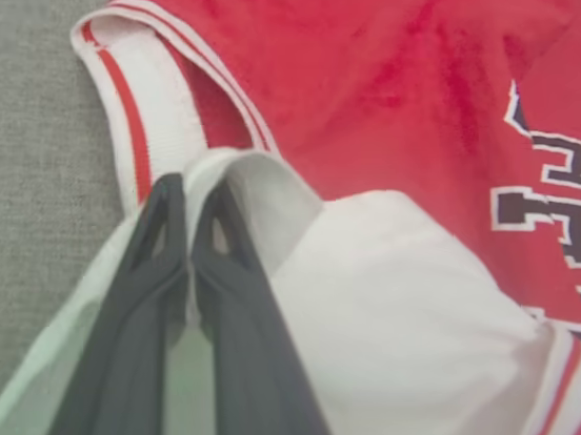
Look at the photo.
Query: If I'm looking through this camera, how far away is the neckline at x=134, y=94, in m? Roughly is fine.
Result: 0.14 metres
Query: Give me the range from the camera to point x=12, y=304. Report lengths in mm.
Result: 120 millimetres
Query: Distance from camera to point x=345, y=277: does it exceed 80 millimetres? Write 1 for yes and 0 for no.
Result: 1
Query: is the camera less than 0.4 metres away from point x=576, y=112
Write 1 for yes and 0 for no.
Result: 1
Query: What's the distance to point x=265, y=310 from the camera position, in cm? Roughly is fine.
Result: 8 centimetres
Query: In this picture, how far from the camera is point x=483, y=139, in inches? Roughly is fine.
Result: 7 inches
